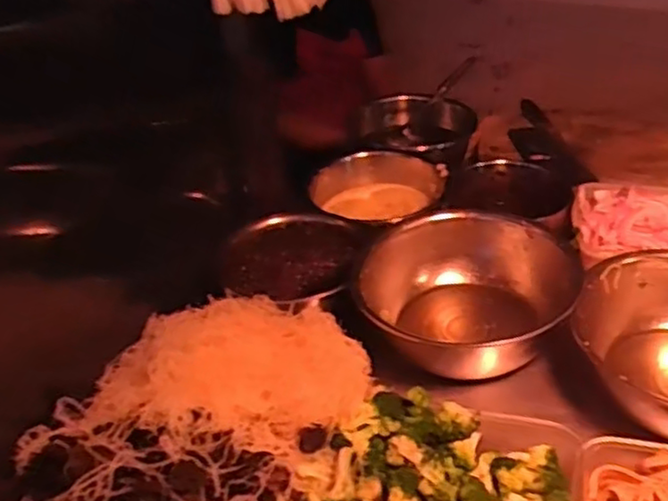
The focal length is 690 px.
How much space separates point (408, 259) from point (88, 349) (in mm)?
597

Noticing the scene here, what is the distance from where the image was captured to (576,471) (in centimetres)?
65.6

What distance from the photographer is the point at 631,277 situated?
852 millimetres

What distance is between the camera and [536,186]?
104.5cm

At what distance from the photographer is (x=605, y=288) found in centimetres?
84.0

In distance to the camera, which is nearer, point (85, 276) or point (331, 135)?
point (85, 276)

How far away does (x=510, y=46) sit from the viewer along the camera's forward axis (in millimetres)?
2133

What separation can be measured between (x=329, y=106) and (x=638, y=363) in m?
1.413

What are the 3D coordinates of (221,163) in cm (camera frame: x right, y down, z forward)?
(-15.3, -12.6, 101.4)

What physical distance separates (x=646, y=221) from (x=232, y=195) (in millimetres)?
601

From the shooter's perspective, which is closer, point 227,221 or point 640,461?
point 640,461

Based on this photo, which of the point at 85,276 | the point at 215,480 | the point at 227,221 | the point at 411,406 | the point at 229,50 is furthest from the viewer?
the point at 85,276

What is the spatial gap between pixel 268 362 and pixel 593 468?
0.346 metres

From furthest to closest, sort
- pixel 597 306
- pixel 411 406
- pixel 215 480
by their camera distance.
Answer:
pixel 597 306
pixel 411 406
pixel 215 480

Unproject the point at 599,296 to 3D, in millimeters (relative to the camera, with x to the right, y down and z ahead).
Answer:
(337, 59, 836)

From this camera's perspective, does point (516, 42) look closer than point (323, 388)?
No

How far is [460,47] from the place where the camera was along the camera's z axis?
213.3 cm

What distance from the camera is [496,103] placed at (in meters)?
2.245

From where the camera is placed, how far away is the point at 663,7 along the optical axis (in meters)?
1.876

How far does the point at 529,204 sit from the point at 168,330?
1.863ft

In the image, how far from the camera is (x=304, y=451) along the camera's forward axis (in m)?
0.688

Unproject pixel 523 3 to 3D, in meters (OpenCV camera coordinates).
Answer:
(0.593, -0.782, 2.049)

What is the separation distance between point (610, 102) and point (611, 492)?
173.8 centimetres
